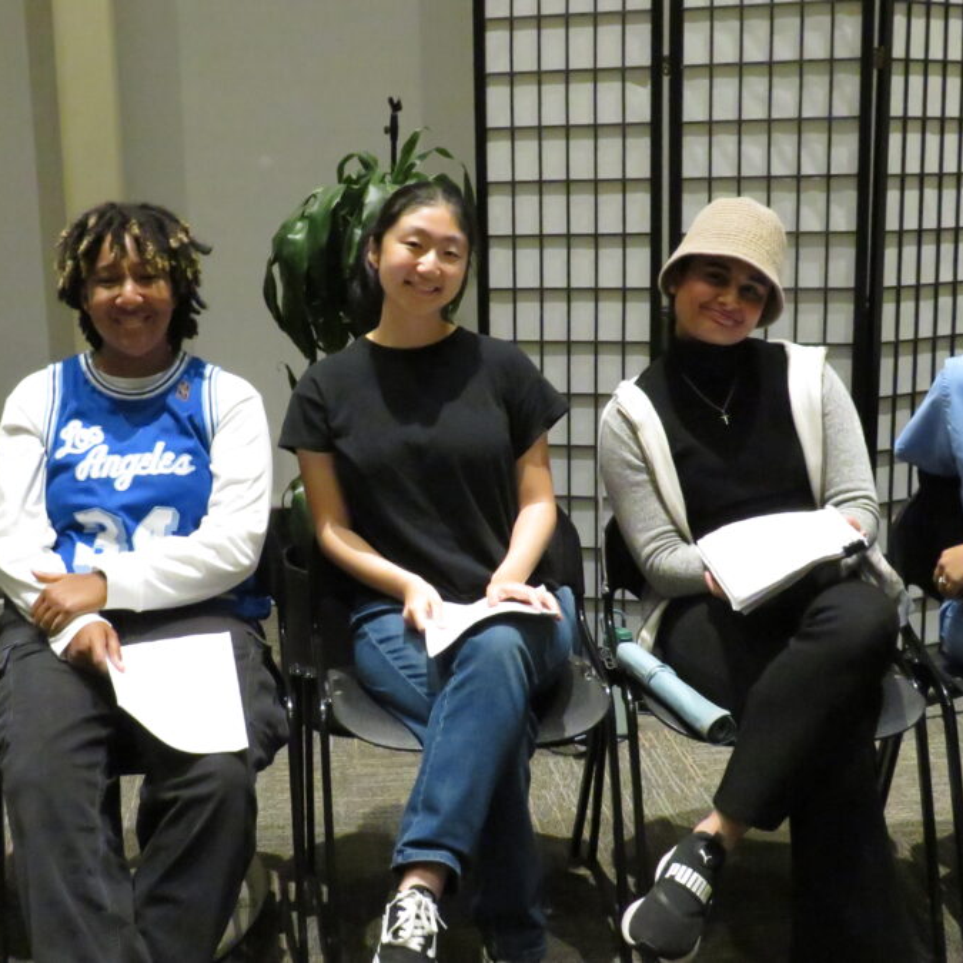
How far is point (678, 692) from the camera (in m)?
2.246
